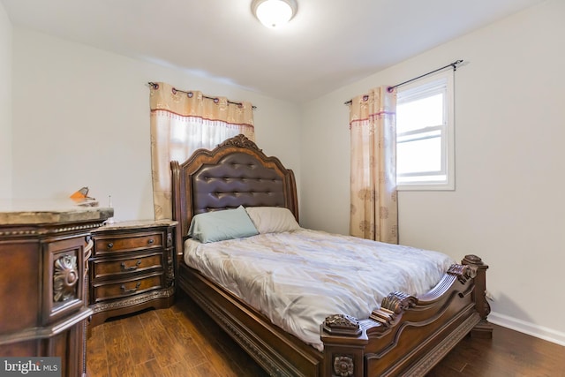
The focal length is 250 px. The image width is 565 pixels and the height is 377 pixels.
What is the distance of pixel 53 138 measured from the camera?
2.25m

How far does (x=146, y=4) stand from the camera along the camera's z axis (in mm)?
1869

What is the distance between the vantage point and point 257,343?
4.62ft

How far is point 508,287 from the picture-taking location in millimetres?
2053

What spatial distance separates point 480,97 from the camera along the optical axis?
2184mm

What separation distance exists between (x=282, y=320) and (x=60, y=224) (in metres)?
0.99

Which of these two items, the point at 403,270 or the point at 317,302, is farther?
the point at 403,270

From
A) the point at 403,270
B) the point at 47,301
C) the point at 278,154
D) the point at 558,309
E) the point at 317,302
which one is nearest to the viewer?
the point at 47,301

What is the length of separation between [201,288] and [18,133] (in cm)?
202

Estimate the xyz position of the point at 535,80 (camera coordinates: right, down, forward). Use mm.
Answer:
(1939, -826, 1918)

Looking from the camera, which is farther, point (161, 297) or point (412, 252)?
point (161, 297)

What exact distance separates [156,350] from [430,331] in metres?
1.75

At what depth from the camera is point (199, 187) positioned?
9.29ft

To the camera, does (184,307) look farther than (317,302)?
Yes

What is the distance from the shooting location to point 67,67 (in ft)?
7.63

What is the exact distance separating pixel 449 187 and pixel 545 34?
1304mm

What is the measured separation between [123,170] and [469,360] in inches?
129

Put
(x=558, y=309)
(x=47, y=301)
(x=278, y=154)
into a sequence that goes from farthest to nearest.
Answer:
(x=278, y=154) → (x=558, y=309) → (x=47, y=301)

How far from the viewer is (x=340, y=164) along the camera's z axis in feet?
11.1

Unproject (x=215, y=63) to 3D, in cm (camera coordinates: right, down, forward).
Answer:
(-73, -137, 273)

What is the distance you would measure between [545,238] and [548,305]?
1.63ft

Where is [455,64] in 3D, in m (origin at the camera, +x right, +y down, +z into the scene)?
(1.59, -1.14, 2.31)

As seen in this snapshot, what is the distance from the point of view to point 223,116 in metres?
3.18
